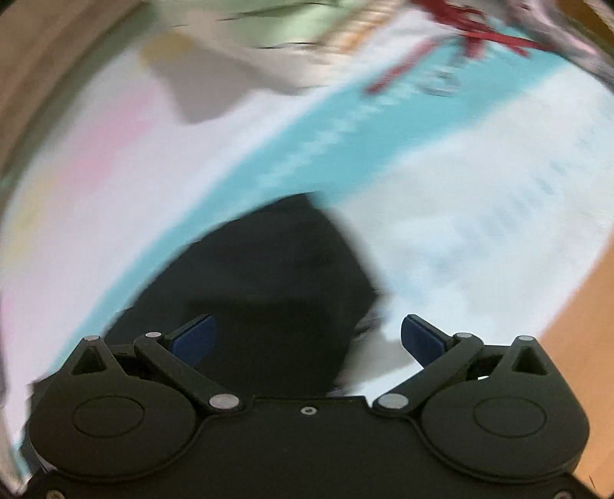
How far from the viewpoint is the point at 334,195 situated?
23.2 cm

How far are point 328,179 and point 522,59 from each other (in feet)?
0.985

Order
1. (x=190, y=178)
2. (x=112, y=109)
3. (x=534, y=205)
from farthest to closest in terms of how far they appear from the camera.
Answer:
(x=112, y=109) > (x=190, y=178) > (x=534, y=205)

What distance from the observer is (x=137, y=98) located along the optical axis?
0.391 metres

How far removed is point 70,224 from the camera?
1.166 ft

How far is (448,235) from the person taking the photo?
0.201 metres

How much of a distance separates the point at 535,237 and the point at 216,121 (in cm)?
34.2

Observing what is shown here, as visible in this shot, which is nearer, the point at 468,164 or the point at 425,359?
the point at 425,359

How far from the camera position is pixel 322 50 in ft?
0.793

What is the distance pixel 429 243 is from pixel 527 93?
0.221 m

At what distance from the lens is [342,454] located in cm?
4.4

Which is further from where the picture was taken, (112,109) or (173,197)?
(112,109)

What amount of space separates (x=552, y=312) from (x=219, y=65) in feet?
1.600

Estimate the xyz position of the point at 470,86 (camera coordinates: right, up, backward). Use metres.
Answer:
(0.161, 0.172, -0.228)

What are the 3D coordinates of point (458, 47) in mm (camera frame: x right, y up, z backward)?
(171, 245, -244)

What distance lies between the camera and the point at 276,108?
26.9cm

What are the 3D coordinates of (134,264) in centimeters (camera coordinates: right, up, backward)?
(-19.7, -1.3, -27.1)

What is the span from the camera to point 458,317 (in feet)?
0.606

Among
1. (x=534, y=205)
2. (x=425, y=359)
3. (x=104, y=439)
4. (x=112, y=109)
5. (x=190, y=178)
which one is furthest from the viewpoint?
(x=112, y=109)

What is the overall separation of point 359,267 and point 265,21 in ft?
0.799

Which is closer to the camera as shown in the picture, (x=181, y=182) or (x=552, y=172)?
(x=552, y=172)

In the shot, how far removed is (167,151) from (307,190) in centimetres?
20.9

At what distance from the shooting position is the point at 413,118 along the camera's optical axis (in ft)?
0.767
